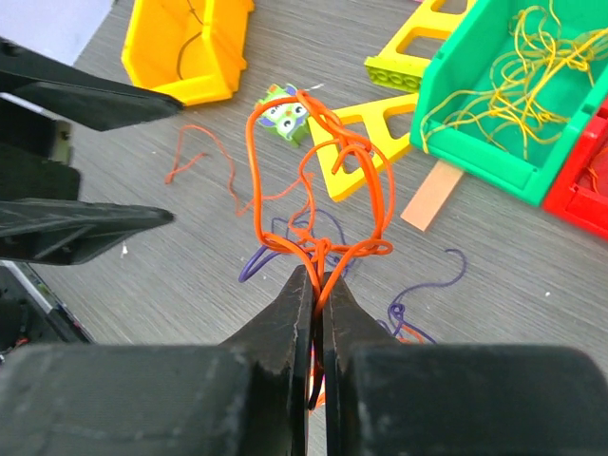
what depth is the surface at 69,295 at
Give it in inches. 20.4 in
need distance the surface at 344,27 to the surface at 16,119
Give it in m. 0.348 m
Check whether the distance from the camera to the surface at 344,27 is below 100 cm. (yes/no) Yes
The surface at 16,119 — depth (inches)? 9.3 in
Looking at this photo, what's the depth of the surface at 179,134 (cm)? 52.1 cm
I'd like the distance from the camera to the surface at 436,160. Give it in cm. 37.3 cm
